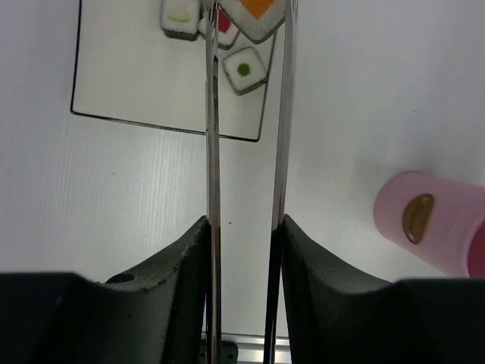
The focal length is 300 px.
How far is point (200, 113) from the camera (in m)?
0.36
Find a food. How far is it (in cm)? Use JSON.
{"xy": [245, 70], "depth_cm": 33.1}
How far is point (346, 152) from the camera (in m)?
0.39
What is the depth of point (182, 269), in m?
0.08
